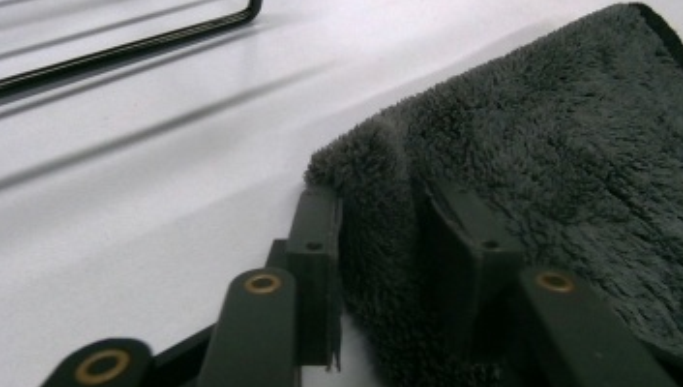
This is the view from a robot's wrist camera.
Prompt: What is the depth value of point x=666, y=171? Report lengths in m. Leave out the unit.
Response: 0.107

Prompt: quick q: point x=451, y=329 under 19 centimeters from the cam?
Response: Yep

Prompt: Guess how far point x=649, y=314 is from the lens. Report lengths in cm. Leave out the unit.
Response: 8.9

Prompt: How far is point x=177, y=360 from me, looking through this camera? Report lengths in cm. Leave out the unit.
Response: 6.1

